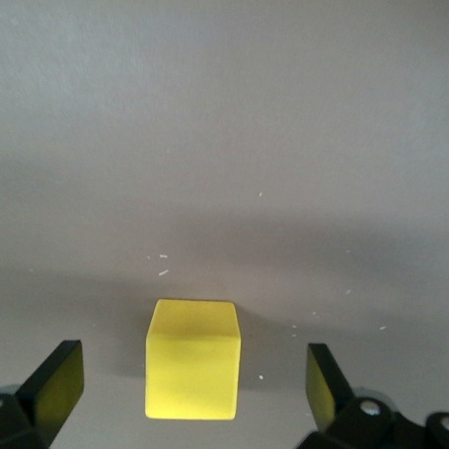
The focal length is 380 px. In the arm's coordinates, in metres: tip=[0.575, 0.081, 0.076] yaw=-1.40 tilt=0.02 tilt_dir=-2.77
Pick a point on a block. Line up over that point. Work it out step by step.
Block: at (194, 372)
Going straight down, the gripper lands at: (204, 289)
Error right in the picture ≈ -0.004 m
Error up in the picture ≈ -0.029 m
Picture right, in the arm's axes = (cos(yaw), sin(yaw)) = (cos(-1.40), sin(-1.40)) = (0.170, -0.985)
Picture up, in the arm's axes = (-sin(yaw), cos(yaw)) = (0.985, 0.170)
Move = error right * picture right + error up * picture up = -0.004 * (0.170, -0.985) + (-0.029) * (0.985, 0.170) = (-0.029, -0.001) m
Target = tip + move = (0.575, 0.081) + (-0.029, -0.001) = (0.546, 0.080) m
Length of the move = sqrt((-0.029)^2 + (-0.001)^2) = 0.029 m
Lined up already (within 0.02 m)? 0.029 >= 0.02, so no
